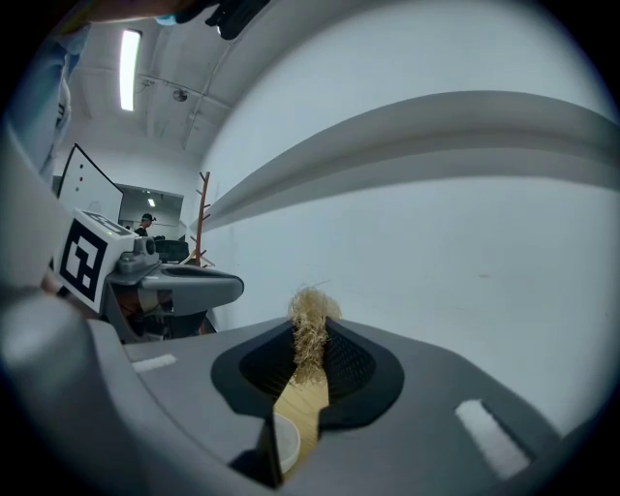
Is the camera more than 290 mm away from the surface at (x=373, y=289)? Return a boolean.
=> True
Point to the brush, then give the depth in millimetres.
=> (x=312, y=333), 82 mm
Which one is closer to the lens, the surface at (x=262, y=284) or the surface at (x=357, y=255), in this image? Tell me briefly.
=> The surface at (x=357, y=255), by the look of it.
